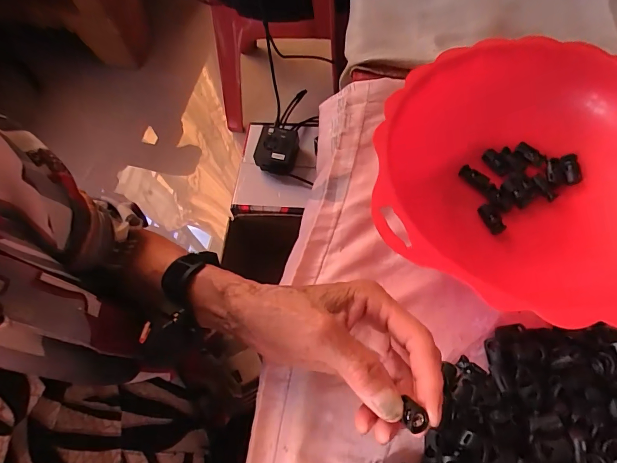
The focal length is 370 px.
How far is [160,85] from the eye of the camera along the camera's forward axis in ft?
4.01

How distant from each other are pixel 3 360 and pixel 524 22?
1.888 feet

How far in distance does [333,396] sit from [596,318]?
0.17m

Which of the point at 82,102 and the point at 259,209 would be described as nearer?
the point at 259,209

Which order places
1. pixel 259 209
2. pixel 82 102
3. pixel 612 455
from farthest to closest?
1. pixel 82 102
2. pixel 259 209
3. pixel 612 455

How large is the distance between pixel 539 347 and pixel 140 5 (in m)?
1.14

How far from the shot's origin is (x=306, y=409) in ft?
0.87

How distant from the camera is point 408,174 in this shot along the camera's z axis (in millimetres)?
336

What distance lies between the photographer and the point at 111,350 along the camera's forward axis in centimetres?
30.0

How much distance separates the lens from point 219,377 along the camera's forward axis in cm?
39.9

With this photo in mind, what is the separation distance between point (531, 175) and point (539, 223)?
4.6 centimetres

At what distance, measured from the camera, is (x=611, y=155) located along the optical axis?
1.014 feet

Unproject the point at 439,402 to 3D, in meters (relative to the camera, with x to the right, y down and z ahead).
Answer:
(0.070, 0.091, 0.198)

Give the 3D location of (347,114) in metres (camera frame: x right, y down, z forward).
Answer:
(0.041, -0.122, 0.387)

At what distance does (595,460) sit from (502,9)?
0.46 meters

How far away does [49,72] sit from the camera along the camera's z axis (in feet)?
4.08

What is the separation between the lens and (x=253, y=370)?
0.43 metres

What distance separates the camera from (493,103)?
1.124ft

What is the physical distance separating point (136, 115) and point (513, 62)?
4.408 ft

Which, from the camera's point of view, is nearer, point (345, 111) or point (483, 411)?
point (483, 411)

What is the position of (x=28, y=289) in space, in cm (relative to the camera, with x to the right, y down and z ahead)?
(-18.1, 3.8, 24.1)

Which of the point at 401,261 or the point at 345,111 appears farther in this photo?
the point at 345,111

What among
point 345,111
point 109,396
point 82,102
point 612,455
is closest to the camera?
point 612,455
